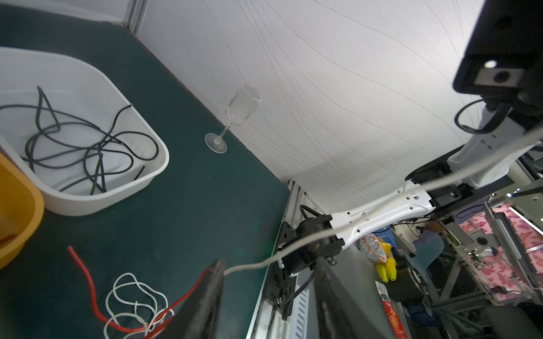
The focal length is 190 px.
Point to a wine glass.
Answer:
(235, 113)

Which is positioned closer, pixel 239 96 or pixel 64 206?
pixel 64 206

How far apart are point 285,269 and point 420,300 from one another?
54.3cm

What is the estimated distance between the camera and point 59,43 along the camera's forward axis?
389 millimetres

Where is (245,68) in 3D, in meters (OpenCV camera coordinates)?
(-0.071, -0.271, 0.575)

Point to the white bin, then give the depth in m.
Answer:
(159, 163), 0.328 m

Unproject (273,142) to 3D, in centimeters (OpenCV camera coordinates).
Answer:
(1.7, -7.1, 64.7)

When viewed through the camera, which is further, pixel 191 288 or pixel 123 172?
pixel 123 172

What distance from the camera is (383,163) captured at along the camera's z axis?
23.46 inches

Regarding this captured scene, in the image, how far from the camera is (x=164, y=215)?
12.90 inches

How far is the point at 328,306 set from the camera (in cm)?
7.4

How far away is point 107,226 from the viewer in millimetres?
268

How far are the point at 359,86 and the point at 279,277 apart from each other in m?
0.499

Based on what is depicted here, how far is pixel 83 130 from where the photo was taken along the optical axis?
320 millimetres

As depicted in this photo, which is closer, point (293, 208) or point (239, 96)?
point (239, 96)

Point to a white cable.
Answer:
[323,232]

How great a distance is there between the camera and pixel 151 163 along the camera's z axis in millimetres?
343

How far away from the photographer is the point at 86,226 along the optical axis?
25.3 cm

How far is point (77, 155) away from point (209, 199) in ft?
0.725

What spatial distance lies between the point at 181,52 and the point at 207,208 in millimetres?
488
